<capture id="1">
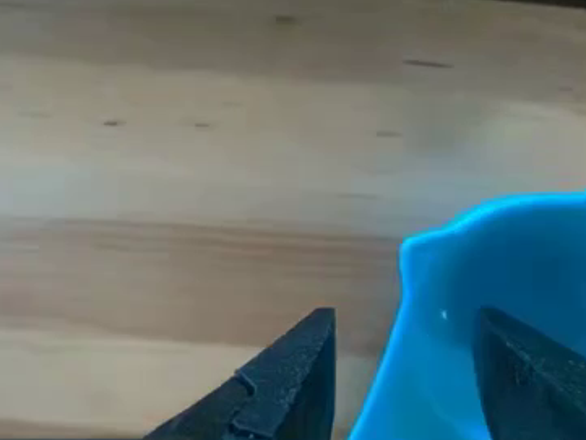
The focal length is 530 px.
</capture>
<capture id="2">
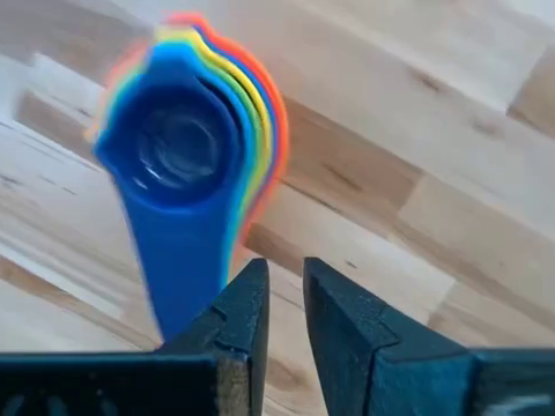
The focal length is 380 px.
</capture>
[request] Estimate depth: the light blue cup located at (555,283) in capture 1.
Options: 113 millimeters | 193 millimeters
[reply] 113 millimeters
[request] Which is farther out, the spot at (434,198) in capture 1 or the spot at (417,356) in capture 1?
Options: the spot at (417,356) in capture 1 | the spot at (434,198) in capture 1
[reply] the spot at (434,198) in capture 1
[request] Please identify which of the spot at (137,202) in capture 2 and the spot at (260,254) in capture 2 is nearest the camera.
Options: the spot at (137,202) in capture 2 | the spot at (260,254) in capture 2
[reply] the spot at (137,202) in capture 2
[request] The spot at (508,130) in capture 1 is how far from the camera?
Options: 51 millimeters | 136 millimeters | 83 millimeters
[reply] 136 millimeters
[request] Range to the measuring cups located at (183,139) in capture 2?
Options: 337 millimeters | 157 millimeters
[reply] 157 millimeters
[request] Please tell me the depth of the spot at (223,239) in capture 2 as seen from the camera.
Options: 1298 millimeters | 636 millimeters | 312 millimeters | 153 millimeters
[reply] 153 millimeters
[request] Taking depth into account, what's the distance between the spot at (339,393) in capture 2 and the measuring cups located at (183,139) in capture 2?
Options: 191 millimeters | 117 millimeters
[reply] 117 millimeters
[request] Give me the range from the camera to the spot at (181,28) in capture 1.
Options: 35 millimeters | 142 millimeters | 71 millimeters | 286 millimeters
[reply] 142 millimeters
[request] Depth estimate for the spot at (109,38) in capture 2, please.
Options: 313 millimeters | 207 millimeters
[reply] 207 millimeters
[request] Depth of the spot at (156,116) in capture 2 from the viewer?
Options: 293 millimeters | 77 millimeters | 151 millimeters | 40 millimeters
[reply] 151 millimeters
